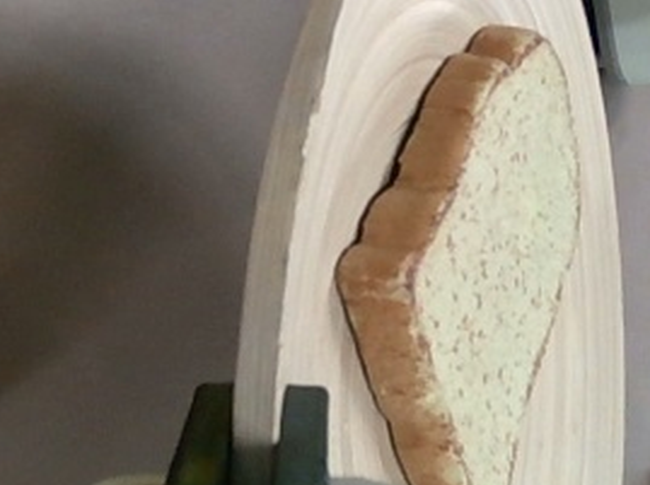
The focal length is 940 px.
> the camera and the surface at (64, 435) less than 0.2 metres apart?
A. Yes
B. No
B
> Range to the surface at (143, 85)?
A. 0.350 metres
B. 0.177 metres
A
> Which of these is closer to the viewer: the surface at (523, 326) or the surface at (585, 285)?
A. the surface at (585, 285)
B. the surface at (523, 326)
B
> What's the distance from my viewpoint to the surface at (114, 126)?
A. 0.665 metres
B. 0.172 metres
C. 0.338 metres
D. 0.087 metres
C
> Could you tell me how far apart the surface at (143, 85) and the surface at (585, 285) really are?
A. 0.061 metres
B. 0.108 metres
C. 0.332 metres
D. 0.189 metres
D
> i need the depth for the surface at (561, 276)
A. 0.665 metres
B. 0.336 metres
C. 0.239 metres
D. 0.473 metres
B
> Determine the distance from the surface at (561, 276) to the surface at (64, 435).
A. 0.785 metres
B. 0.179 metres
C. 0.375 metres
B
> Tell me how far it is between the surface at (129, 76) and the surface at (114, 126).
0.021 metres.
